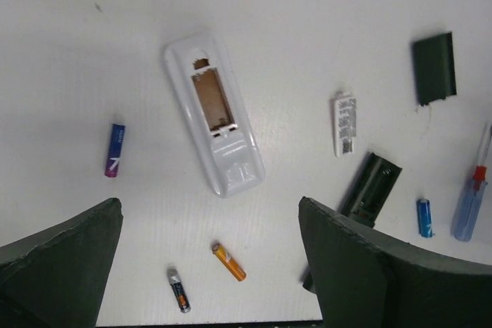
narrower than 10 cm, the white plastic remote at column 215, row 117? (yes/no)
yes

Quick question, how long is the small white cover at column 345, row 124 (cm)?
5.7 cm

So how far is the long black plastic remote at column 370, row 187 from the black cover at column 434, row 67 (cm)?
12.8 cm

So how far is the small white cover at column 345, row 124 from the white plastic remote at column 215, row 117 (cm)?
12.7 cm

